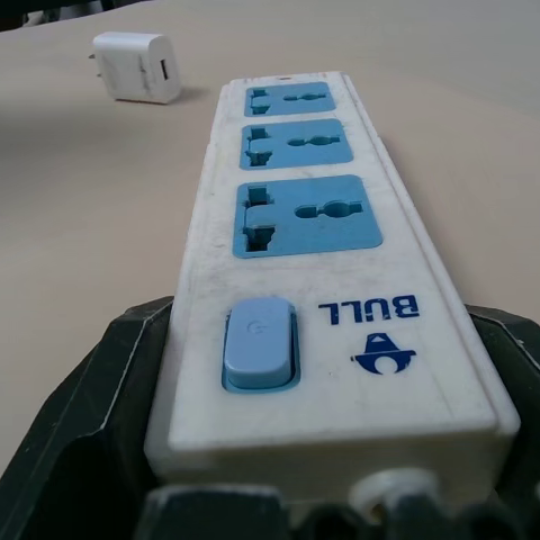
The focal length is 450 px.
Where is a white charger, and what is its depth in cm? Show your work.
Pixel: (136, 62)
Endpoints: (98, 65), (176, 69)
Span in the image = sqrt((176 - 98)^2 + (69 - 65)^2) = 78 px
True span ≈ 5.0 cm
Distance = focal length * true span / span in the image = 450 * 5.0 / 78 = 28.8 cm
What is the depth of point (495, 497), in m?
0.068
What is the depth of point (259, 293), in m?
0.083
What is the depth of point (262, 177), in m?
0.121
